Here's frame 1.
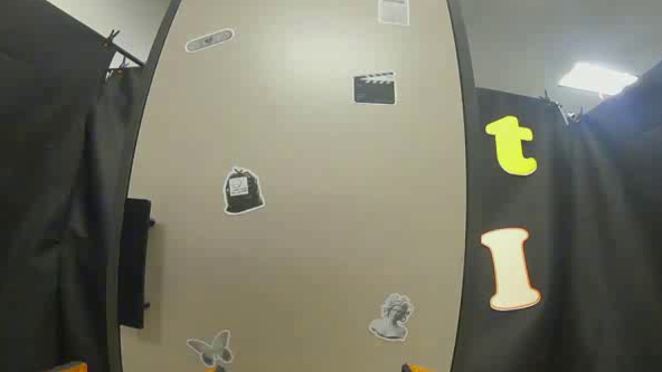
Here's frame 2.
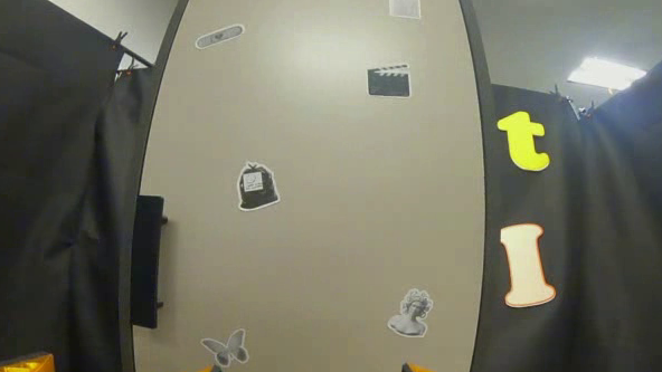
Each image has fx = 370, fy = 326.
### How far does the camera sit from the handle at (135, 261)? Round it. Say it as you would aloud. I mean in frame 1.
thirty centimetres

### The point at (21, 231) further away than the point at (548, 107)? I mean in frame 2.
no

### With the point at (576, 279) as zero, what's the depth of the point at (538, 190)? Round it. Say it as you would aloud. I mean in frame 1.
twenty-eight centimetres

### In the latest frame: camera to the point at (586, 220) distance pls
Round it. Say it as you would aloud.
ninety centimetres

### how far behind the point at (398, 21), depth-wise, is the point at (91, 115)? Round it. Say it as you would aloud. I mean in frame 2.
seventy-three centimetres

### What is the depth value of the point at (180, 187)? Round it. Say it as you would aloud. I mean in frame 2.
thirty-five centimetres

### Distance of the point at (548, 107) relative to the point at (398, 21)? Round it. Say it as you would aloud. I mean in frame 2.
one hundred eleven centimetres

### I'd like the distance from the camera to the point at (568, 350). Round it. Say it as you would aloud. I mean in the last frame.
seventy-seven centimetres

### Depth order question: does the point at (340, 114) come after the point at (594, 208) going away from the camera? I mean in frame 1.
no

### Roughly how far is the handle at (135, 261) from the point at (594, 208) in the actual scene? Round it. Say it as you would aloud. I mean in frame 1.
one hundred fourteen centimetres

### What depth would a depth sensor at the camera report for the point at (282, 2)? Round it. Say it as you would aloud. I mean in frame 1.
forty centimetres

